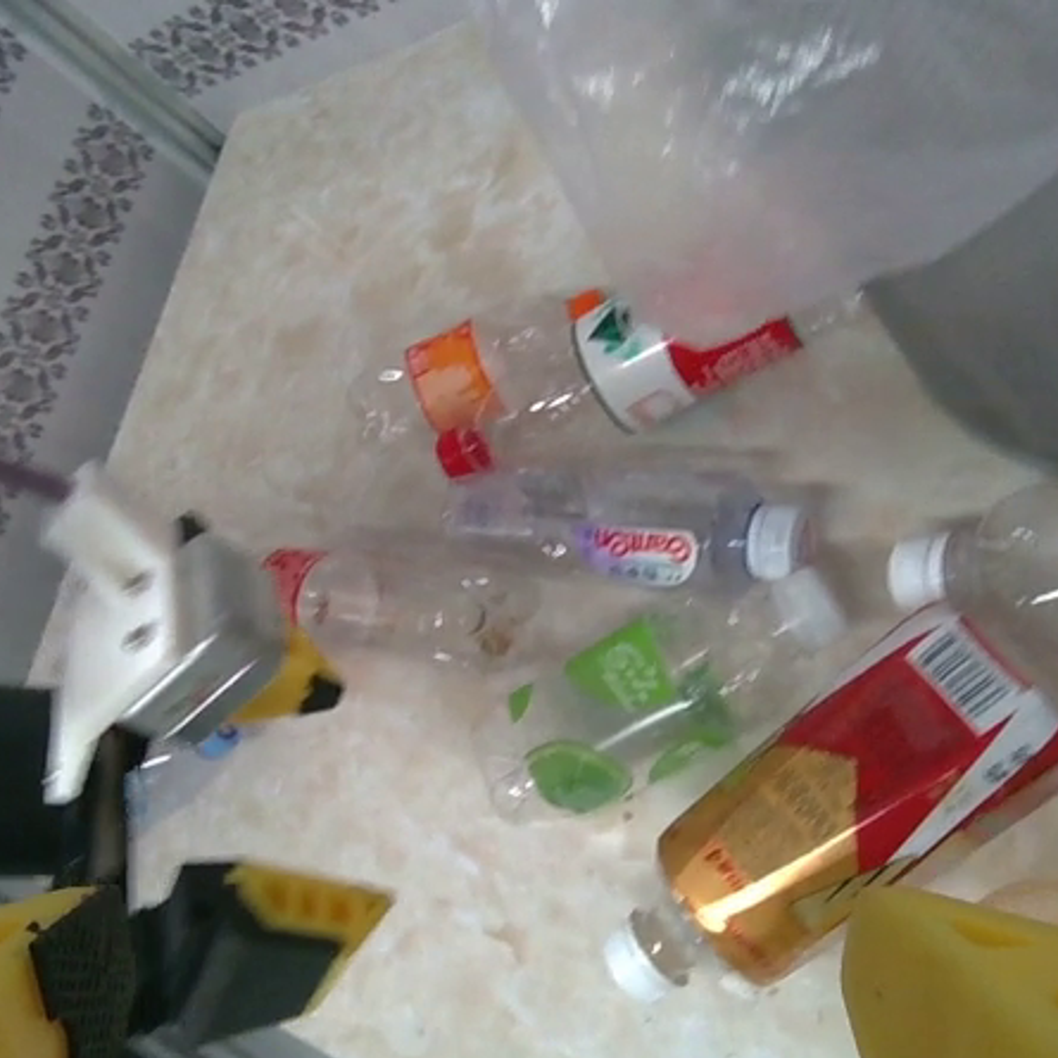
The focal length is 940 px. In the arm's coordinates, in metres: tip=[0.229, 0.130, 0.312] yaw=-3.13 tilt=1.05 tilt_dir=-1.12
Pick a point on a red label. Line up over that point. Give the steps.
Red label: pixel (709, 369)
Where the gripper would land: (1012, 995)
Gap right in the picture ≈ -0.058 m
Gap up in the picture ≈ 0.263 m
Picture right, in the arm's axes = (cos(yaw), sin(yaw)) = (cos(-3.13), sin(-3.13)) = (-1.000, -0.012)
Picture up, in the arm's axes = (-sin(yaw), cos(yaw)) = (0.012, -1.000)
Move = gap right × picture right + gap up × picture up = -0.058 × (-1.000, -0.012) + 0.263 × (0.012, -1.000) = (0.061, -0.262) m
New position = tip + move = (0.229, 0.130) + (0.061, -0.262) = (0.290, -0.132) m
Length of the move = √(0.061² + (-0.262)²) = 0.269 m
Lined up already (within 0.02 m)? 0.269 ≥ 0.02, so no
